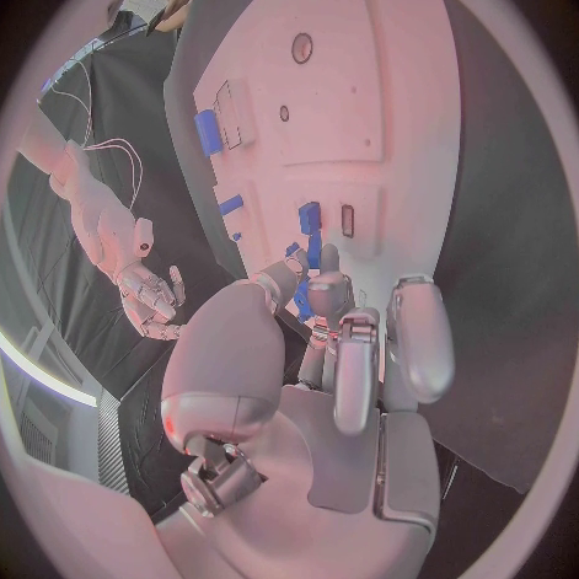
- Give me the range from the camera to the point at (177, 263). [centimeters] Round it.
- Close to 109 centimeters.
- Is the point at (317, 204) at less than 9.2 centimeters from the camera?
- No
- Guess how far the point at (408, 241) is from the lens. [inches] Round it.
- Roughly 4 inches from the viewpoint.
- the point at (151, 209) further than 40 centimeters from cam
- Yes
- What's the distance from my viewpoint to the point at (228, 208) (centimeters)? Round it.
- Its depth is about 24 centimeters.
